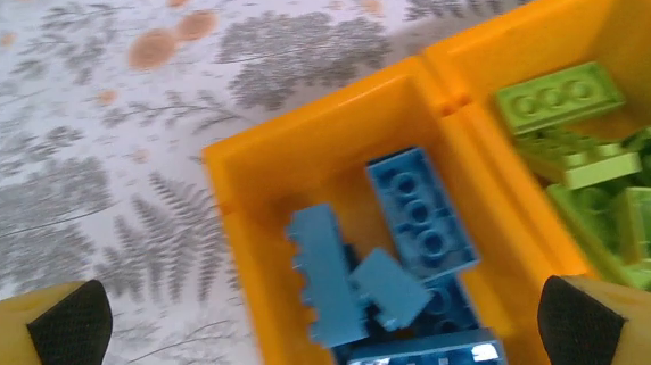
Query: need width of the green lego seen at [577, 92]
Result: 31 mm
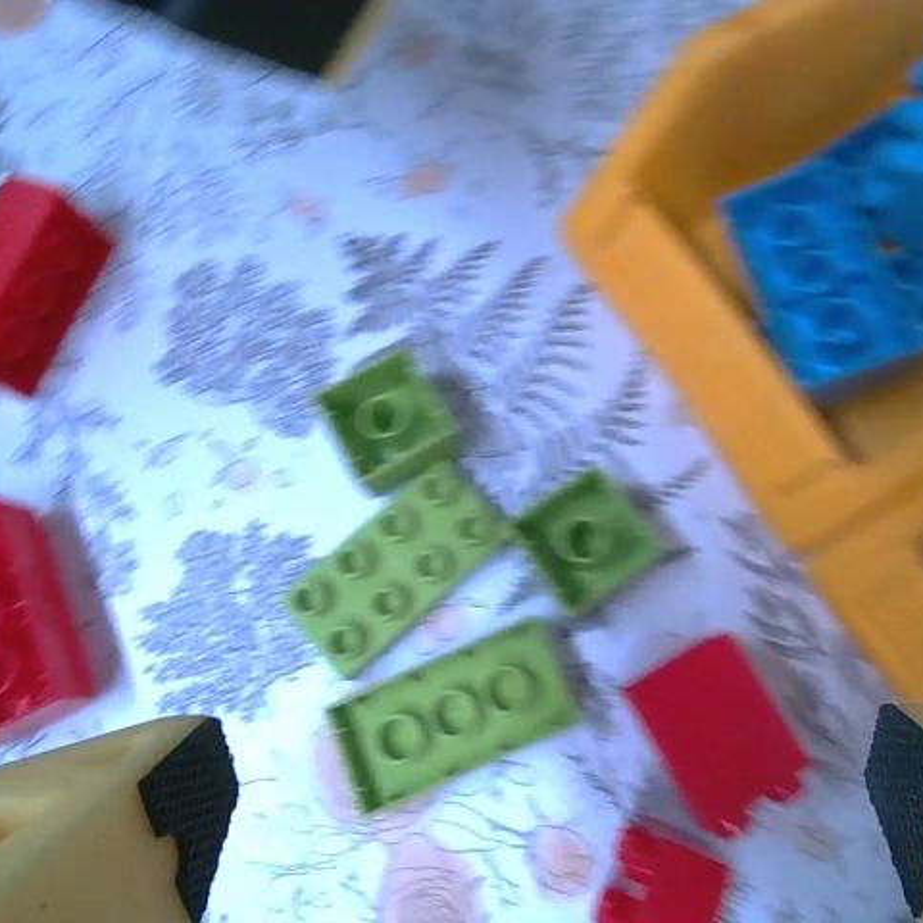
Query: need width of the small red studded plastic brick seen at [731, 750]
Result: 31 mm
